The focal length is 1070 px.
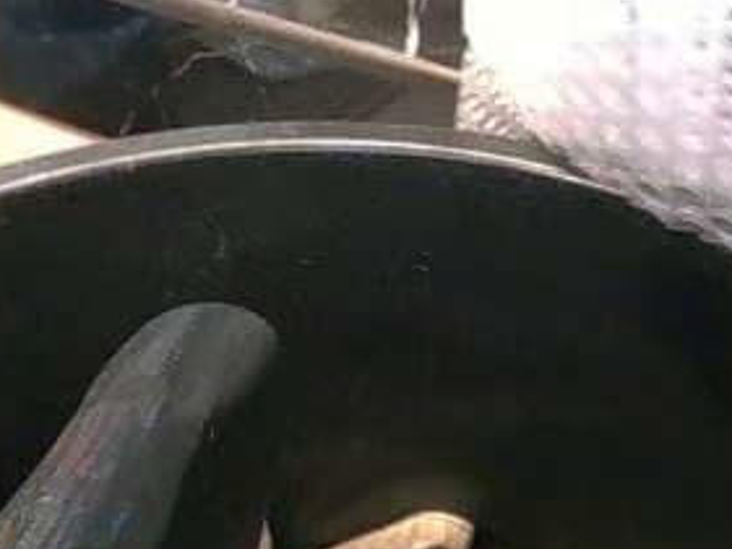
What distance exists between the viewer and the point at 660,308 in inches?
9.15

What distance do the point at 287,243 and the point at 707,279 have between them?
0.312 ft

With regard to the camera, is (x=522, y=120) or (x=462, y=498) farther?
(x=462, y=498)

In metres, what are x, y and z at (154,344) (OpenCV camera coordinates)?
(-0.017, 0.006, 0.090)

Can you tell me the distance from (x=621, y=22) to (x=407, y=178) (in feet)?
0.206

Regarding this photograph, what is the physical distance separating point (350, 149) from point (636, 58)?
0.223ft

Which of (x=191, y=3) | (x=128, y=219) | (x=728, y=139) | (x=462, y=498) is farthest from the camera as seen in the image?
(x=191, y=3)

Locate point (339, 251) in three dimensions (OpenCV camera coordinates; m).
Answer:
(-0.005, -0.006, 0.248)

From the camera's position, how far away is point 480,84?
0.256m

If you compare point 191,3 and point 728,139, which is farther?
point 191,3

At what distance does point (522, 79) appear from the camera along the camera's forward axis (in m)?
0.226

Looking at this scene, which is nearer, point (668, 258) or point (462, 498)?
point (668, 258)

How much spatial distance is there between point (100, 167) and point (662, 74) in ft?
0.388

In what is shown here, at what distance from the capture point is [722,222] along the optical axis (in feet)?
0.683

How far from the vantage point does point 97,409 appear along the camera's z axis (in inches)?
3.14

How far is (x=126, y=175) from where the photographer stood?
0.756ft

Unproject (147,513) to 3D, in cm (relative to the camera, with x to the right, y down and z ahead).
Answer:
(-1.4, 1.5, 6.9)

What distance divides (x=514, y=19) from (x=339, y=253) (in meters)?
0.068

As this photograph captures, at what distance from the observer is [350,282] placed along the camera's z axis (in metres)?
0.254

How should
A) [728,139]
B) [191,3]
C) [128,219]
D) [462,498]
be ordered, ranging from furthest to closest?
[191,3] > [462,498] > [128,219] > [728,139]

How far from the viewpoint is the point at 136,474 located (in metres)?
0.071

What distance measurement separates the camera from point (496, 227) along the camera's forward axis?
0.236 meters
